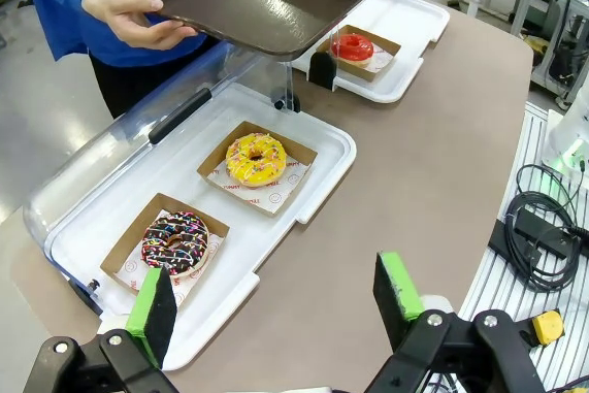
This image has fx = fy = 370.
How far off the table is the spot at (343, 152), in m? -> 0.021 meters
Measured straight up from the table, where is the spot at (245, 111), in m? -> 0.018 meters
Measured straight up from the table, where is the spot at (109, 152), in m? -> 0.077 meters
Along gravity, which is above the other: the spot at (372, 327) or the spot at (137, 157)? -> the spot at (137, 157)
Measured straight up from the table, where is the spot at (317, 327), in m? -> 0.000 meters
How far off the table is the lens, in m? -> 0.481 meters
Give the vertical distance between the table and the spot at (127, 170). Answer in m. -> 0.021 meters
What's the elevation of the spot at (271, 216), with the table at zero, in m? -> 0.017 meters
